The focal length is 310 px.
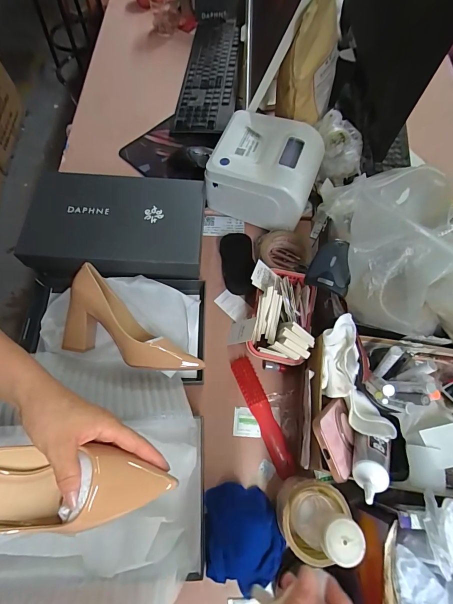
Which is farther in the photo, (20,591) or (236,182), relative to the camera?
(236,182)

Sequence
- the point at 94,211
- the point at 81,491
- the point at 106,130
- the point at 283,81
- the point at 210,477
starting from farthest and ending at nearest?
the point at 106,130 > the point at 283,81 > the point at 94,211 > the point at 210,477 > the point at 81,491

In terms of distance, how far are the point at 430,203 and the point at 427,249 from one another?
0.093 m

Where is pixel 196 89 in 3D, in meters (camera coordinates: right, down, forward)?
(-0.074, -0.519, 0.762)

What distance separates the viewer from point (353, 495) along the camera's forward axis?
420mm

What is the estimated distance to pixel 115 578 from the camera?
34.7 centimetres

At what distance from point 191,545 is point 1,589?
211 millimetres

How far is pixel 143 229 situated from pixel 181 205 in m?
0.078

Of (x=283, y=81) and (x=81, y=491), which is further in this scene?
(x=283, y=81)

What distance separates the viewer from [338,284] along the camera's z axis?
1.452 feet

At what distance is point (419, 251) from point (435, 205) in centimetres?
9.6

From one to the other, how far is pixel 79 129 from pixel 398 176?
145.2 cm

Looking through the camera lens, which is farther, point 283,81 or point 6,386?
point 283,81

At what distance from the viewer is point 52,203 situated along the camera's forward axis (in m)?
0.533

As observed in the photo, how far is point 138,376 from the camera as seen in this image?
48.8 centimetres

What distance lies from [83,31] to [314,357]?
6.298 feet

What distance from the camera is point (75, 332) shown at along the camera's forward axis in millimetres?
500

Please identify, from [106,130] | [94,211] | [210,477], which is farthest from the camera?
[106,130]

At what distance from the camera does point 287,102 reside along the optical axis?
0.636m

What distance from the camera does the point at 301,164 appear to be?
1.804 feet

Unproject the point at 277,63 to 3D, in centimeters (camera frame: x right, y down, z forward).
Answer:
(9.1, -42.6, 55.8)

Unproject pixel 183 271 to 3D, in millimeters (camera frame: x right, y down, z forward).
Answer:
(-75, -52, 539)

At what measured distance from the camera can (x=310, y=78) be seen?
23.47 inches
